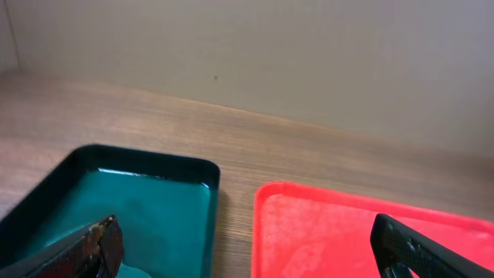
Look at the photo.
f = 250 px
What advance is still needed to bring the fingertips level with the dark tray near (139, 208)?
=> Approximately 161 mm.
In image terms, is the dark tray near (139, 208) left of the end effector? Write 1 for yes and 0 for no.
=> 1
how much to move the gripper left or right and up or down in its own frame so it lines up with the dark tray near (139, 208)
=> Left 129 mm, down 134 mm.
